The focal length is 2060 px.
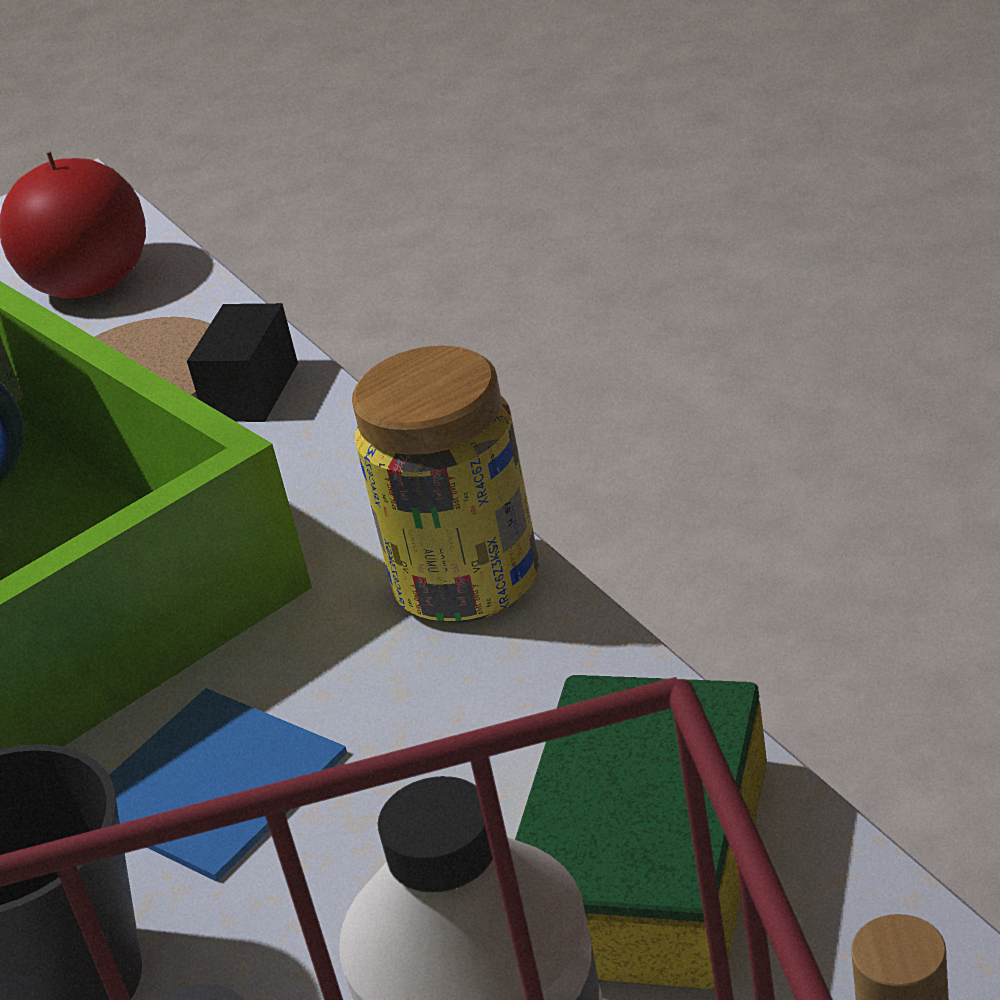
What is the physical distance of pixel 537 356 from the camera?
93.63 inches

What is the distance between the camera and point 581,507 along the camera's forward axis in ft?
6.983

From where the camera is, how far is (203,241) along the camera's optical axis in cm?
274.5

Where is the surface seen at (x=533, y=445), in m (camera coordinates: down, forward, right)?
(-0.059, 2.234, 0.036)

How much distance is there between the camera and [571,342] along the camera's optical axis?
239.1cm

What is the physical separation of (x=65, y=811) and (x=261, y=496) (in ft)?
0.577

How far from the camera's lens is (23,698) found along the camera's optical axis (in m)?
0.793

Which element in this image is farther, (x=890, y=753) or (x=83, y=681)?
(x=890, y=753)

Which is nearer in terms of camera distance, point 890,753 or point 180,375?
point 180,375

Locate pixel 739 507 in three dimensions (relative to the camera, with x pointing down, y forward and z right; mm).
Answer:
(8, 2085, 243)

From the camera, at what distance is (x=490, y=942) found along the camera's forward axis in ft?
1.786

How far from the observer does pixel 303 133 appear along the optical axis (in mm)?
2966

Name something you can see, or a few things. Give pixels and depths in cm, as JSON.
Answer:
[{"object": "tile", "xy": [212, 767], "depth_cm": 78.5}, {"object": "jar", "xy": [445, 483], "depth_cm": 78.9}]

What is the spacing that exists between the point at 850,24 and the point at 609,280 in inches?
28.85

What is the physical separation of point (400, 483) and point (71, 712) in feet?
0.524

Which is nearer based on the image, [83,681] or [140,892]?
[140,892]

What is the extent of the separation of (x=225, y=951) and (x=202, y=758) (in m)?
0.098

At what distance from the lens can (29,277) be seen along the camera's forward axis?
1.086 metres
